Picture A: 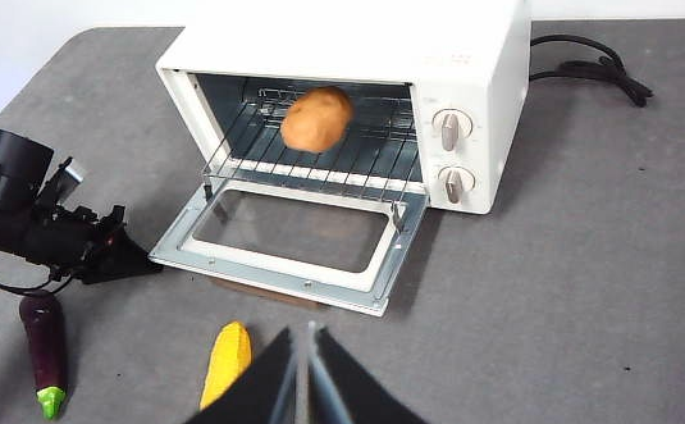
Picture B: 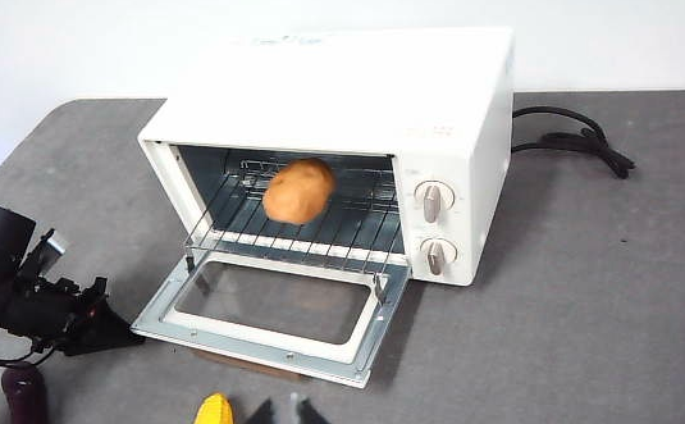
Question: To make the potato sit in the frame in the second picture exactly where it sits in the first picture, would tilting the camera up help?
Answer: no

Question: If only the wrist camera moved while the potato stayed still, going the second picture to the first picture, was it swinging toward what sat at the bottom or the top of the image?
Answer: the bottom

